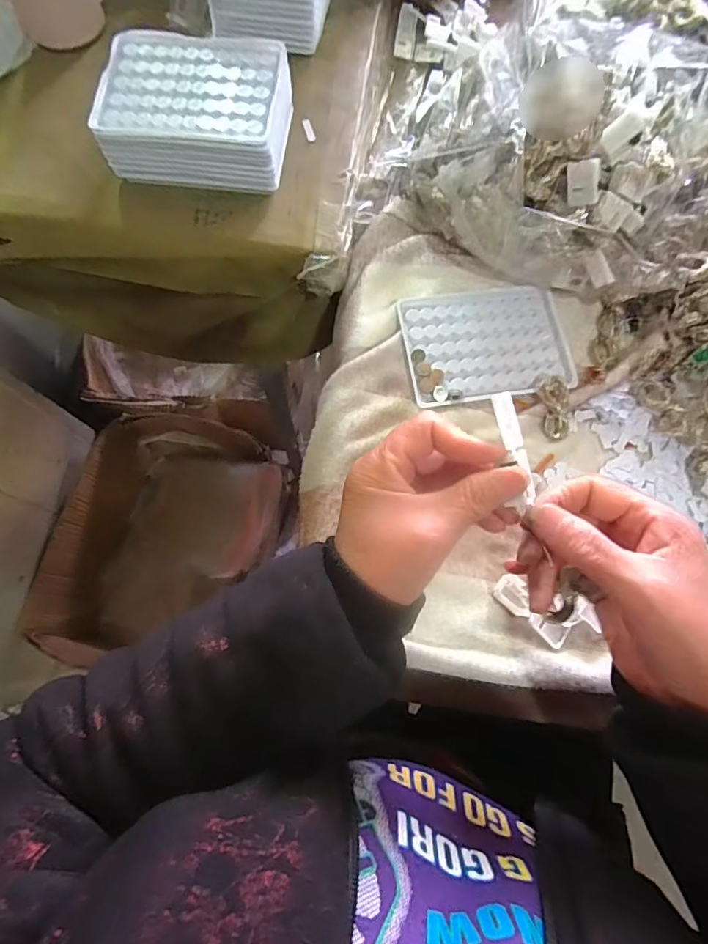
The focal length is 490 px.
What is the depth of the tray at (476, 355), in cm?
38.6
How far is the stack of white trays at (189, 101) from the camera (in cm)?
38.1
